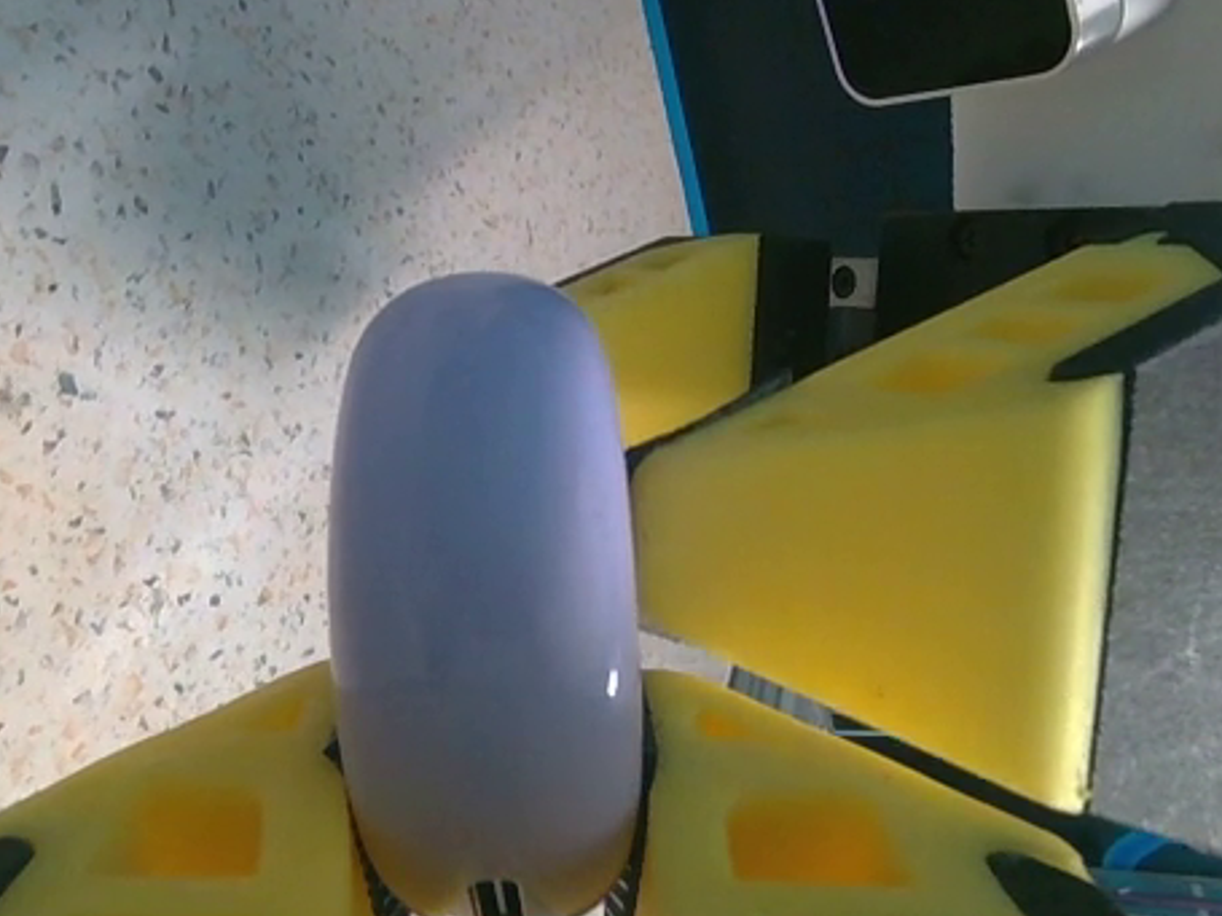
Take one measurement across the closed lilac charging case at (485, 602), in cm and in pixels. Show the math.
Real span ≈ 1.9 cm
Endpoints: (330, 610), (635, 596)
Span in the image = √((635 − 330)² + (610 − 596)²) = 305 px
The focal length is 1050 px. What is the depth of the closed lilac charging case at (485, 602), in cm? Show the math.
Distance = focal length × real span / span in the image = 1050 × 1.9 / 305 = 6.5 cm
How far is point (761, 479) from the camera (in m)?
0.089
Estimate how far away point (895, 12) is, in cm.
15.8
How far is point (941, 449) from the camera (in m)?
0.083
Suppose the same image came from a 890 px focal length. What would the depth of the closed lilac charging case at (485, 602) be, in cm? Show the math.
Distance = focal length × real span / span in the image = 890 × 1.9 / 305 = 5.5 cm
